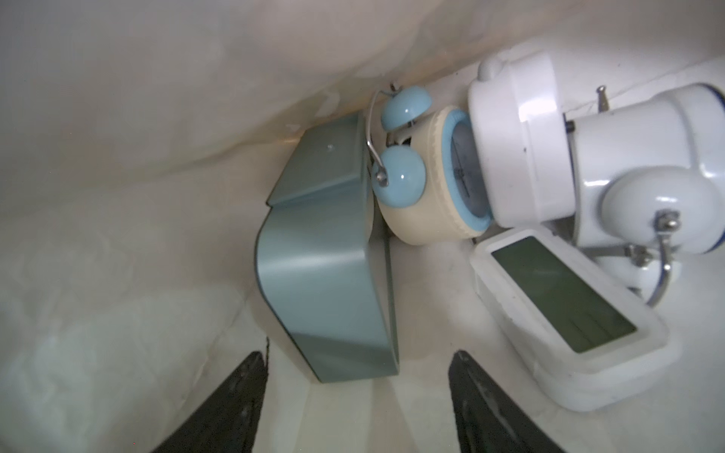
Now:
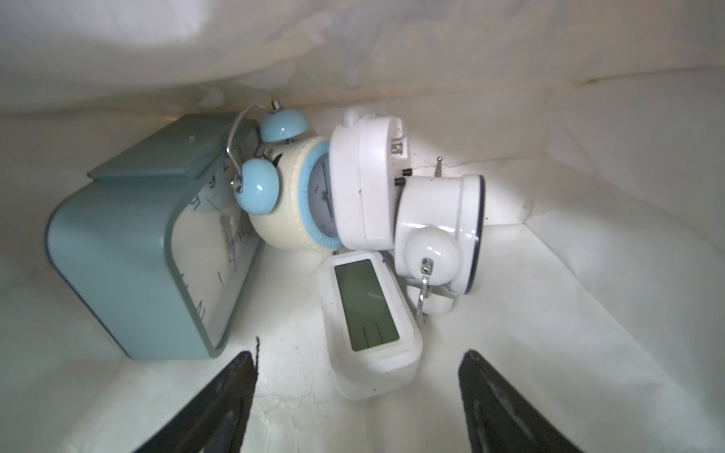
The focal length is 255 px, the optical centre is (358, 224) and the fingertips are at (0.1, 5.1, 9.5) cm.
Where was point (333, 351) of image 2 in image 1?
[543, 355]
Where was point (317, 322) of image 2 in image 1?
[484, 321]
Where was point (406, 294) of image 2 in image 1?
[607, 269]
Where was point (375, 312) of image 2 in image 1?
[578, 300]
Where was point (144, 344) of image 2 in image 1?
[334, 363]
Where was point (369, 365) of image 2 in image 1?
[611, 369]
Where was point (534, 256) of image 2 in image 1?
out of view
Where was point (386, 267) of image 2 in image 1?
[562, 241]
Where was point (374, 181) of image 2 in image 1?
[543, 132]
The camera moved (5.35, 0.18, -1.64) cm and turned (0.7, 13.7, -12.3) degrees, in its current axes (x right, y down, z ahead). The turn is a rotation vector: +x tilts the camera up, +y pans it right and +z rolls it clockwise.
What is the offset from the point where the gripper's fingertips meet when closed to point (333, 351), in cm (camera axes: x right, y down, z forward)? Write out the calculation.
Same point in image 1: (543, 355)
Lens distortion: small
Without the rotation = (543, 355) rotated by (-0.7, -13.7, 12.3) degrees = (436, 370)
Disparity in x = 436 − 333 = 103 px
Pixels from centre = 436 − 358 = 78 px
Depth = (focal length × move right − pixels from centre × move ahead) ÷ disparity = (255 × 5.35 − 78 × (-1.64)) ÷ 103 = (1364.25 − (-127.92)) ÷ 103 = 1492.17 ÷ 103 = 14.5 cm
Right of the camera ≈ -1.4 cm
Down from the camera ≈ 6.8 cm
From the fingertips = (right, down, depth) − fingertips = (-1.4, 6.8, 14.5) − (0.1, 5.1, 9.5) = (-1.5, 1.7, 5.0) cm
Between the fingers? no
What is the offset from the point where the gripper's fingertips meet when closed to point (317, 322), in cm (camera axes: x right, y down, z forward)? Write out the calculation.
Same point in image 1: (484, 321)
Lens distortion: small
Without the rotation = (484, 321) rotated by (-0.7, -13.7, 12.3) degrees = (394, 334)
Disparity in x = 394 − 317 = 77 px
Pixels from centre = 394 − 358 = 36 px
Depth = (focal length × move right − pixels from centre × move ahead) ÷ disparity = (255 × 5.35 − 36 × (-1.64)) ÷ 77 = (1364.25 − (-59.04)) ÷ 77 = 1423.29 ÷ 77 = 18.5 cm
Right of the camera ≈ -3.0 cm
Down from the camera ≈ 6.6 cm
From the fingertips = (right, down, depth) − fingertips = (-3.0, 6.6, 18.5) − (0.1, 5.1, 9.5) = (-3.1, 1.5, 9.0) cm
Between the fingers? no
